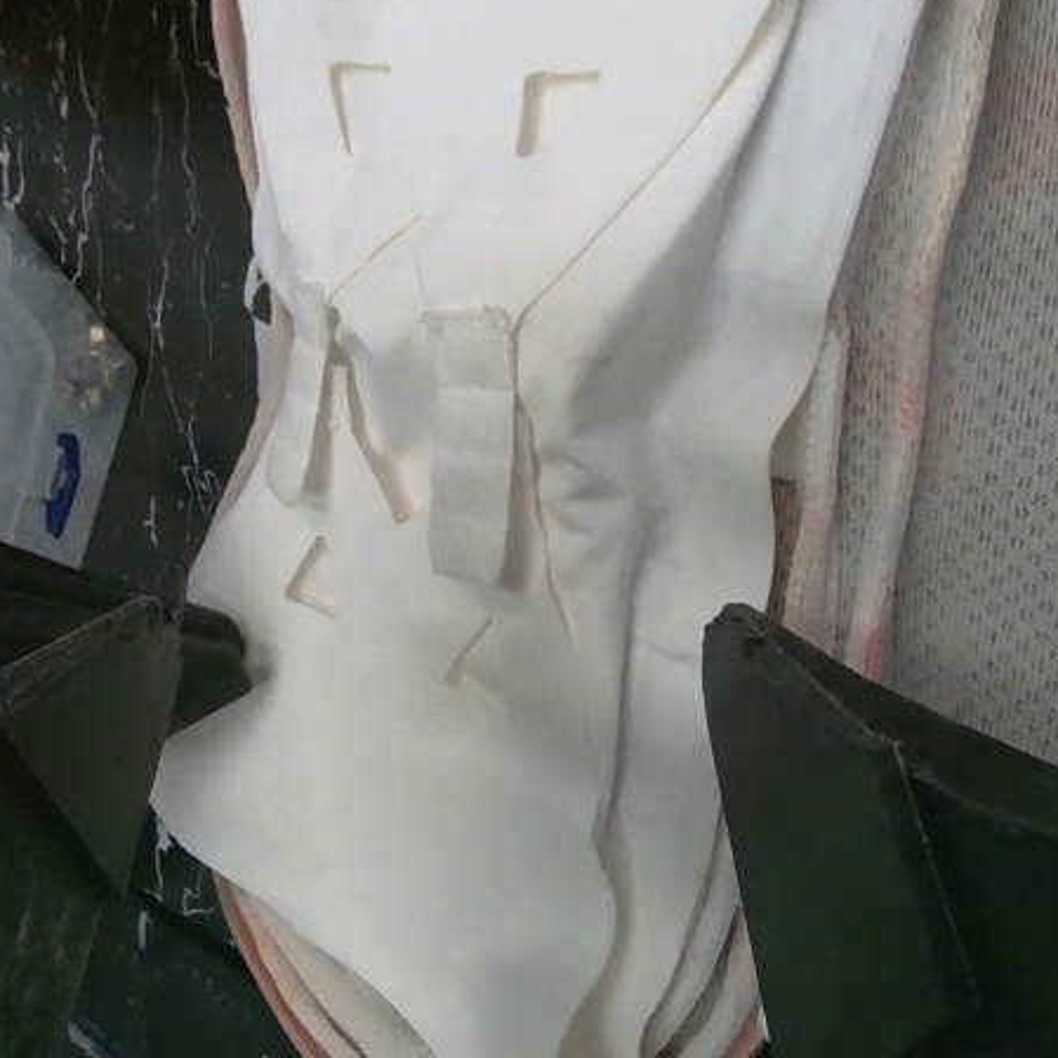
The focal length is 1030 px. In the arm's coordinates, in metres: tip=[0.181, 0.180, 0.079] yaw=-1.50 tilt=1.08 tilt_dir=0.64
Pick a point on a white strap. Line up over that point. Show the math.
White strap: pixel (467, 328)
Where the gripper would land: (568, 602)
Offset right in the image ≈ -0.014 m
Offset up in the image ≈ 0.046 m
Image right, in the arm's axes = (cos(yaw), sin(yaw)) = (cos(-1.50), sin(-1.50)) = (0.071, -0.997)
Image up, in the arm's axes = (-sin(yaw), cos(yaw)) = (0.997, 0.071)
Move = offset right × image right + offset up × image up = -0.014 × (0.071, -0.997) + 0.046 × (0.997, 0.071) = (0.045, 0.017) m
Target = tip + move = (0.181, 0.180) + (0.045, 0.017) = (0.226, 0.197) m
Distance to move = √(0.045² + 0.017²) = 0.048 m
Already lined up (within 0.02 m)? 0.048 ≥ 0.02, so no
